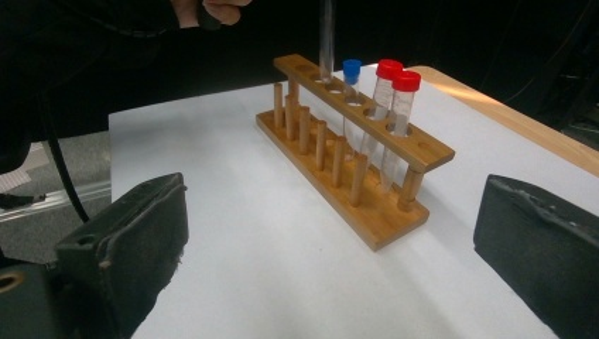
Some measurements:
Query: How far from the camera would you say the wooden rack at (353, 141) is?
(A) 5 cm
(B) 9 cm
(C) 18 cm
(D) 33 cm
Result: (D) 33 cm
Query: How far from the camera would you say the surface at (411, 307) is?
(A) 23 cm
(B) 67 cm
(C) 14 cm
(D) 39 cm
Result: (A) 23 cm
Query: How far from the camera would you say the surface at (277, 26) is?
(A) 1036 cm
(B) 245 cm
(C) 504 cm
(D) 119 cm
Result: (D) 119 cm
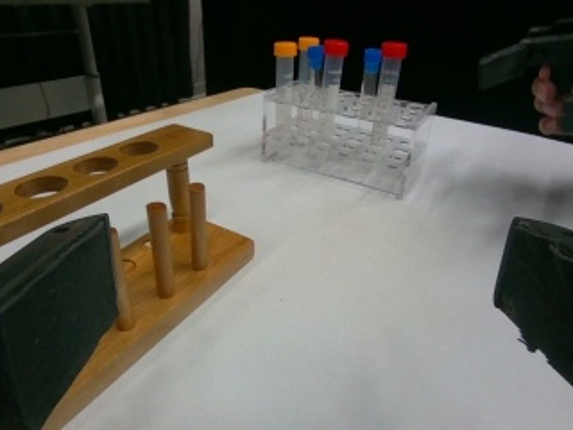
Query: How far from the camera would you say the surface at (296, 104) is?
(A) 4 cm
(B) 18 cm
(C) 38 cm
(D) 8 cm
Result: (C) 38 cm
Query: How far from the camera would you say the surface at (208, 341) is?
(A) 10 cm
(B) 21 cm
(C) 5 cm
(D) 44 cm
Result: (B) 21 cm
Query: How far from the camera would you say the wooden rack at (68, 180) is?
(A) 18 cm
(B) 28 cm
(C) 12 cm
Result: (A) 18 cm
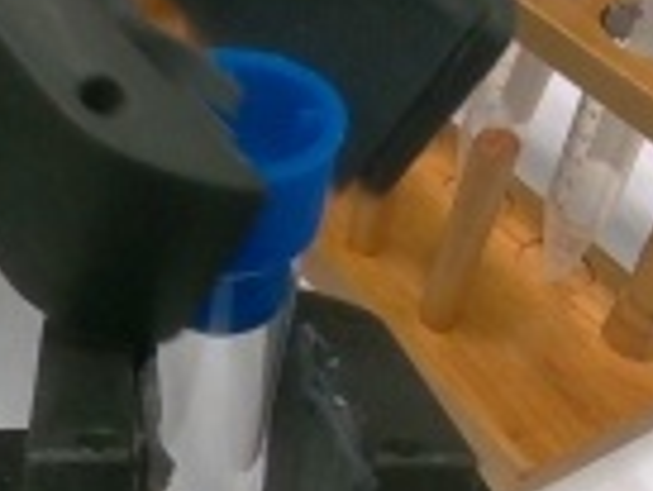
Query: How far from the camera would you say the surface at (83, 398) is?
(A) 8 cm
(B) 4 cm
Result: (A) 8 cm
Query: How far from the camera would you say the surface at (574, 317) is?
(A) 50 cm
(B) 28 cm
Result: (B) 28 cm
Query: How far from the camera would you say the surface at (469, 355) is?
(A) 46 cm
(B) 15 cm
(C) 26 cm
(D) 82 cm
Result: (C) 26 cm
